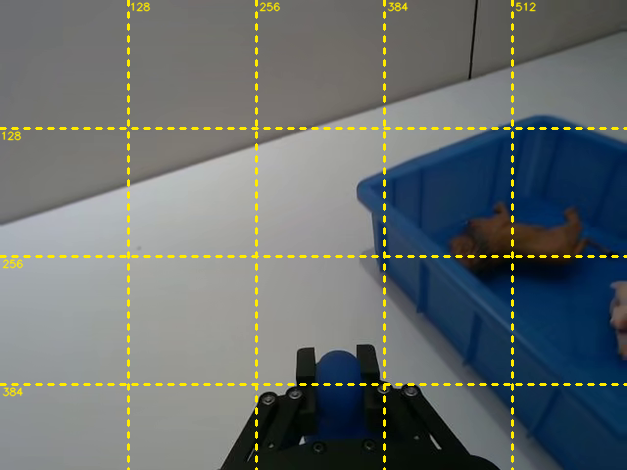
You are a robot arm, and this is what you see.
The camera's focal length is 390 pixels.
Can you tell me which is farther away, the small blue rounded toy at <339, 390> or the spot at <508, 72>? The spot at <508, 72>, I'd say.
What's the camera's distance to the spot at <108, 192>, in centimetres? 43.8 cm or so.
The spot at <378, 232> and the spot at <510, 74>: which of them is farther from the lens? That's the spot at <510, 74>.
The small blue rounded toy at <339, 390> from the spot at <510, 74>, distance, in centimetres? 58.6 cm
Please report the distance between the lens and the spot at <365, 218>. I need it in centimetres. Looks like 34.3 cm.
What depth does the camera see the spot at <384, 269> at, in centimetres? It's 28.2 cm away.
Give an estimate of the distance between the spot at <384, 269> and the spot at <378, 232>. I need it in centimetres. Approximately 3.9 cm.
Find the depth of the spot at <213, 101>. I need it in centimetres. Maybe 44.3 cm.
